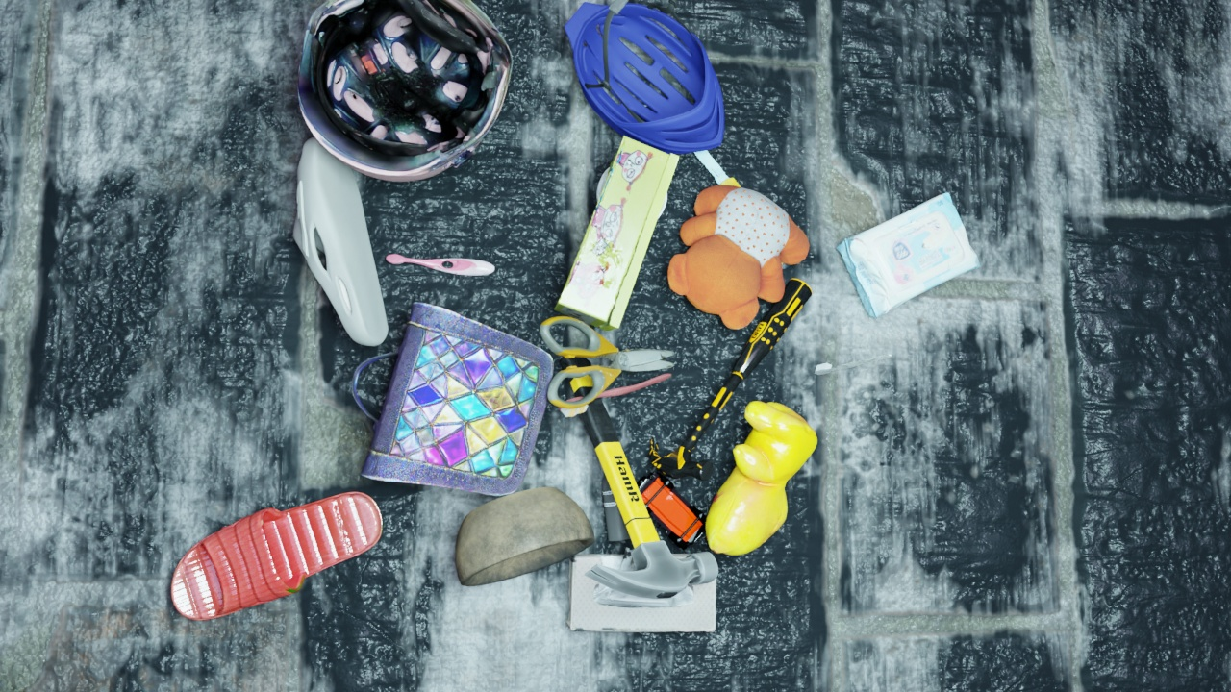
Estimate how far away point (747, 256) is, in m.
1.085
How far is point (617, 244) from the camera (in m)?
1.045
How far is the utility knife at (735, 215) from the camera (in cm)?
117.9
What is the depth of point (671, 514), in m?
1.076
